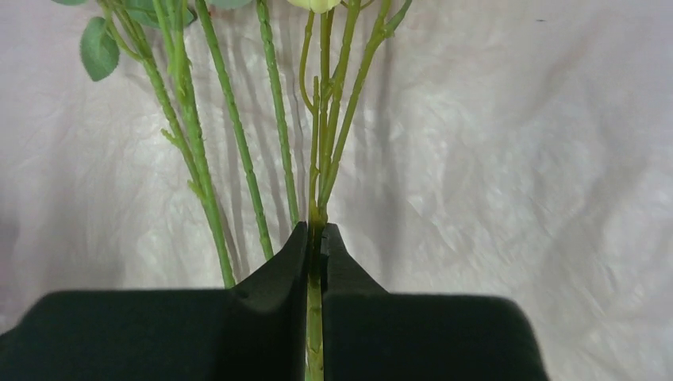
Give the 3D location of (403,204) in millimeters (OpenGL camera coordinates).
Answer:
(35, -8, -172)

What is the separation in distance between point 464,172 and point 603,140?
57mm

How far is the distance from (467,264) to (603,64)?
105mm

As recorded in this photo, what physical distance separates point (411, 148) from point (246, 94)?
94 millimetres

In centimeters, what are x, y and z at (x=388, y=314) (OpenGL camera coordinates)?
(0.5, -1.2, -3.2)

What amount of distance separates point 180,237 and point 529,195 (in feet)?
0.614

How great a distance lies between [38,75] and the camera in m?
0.215

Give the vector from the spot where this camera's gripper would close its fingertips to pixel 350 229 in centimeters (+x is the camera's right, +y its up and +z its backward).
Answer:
(1.5, -0.2, -3.1)

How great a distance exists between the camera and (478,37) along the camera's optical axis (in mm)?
159

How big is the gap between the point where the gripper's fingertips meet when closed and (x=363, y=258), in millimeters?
41

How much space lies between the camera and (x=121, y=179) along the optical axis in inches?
8.06

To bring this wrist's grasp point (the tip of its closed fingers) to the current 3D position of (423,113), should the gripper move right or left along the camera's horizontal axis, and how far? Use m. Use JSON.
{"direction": "right", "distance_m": 0.050}

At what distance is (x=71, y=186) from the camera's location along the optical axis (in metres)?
0.212

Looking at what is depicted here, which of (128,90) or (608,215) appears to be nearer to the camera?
(608,215)

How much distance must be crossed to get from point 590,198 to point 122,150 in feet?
0.813

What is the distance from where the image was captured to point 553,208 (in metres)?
0.152

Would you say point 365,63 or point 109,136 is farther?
point 109,136

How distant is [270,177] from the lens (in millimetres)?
188

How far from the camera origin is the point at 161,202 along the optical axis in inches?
7.88

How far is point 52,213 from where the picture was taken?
0.214 m

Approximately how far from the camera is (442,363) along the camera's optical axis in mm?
29

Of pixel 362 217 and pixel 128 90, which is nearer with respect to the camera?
pixel 362 217

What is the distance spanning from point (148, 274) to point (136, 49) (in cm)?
12.8

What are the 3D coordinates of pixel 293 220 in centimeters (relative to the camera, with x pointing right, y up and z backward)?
(-2.2, -1.7, -18.5)

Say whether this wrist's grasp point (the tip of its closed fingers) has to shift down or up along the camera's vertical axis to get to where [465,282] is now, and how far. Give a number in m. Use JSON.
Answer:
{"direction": "down", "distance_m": 0.027}
